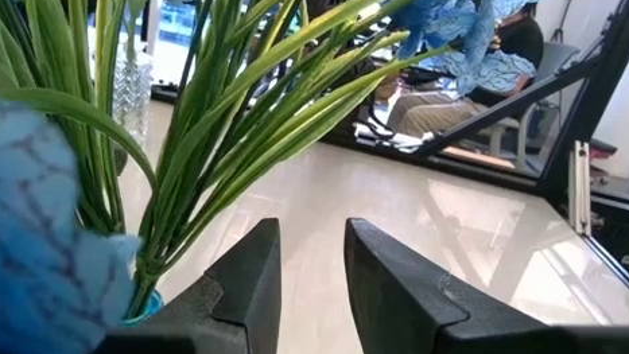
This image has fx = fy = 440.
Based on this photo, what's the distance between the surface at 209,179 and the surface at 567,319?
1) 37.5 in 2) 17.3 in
2)
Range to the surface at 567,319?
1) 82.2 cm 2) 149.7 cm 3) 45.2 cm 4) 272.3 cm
3)
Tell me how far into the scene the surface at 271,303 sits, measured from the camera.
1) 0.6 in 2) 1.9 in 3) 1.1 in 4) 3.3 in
4)
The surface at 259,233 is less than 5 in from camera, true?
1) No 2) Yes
2)
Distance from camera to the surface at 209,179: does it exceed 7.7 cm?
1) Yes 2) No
1)
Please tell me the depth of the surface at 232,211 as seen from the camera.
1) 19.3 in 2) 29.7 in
1)
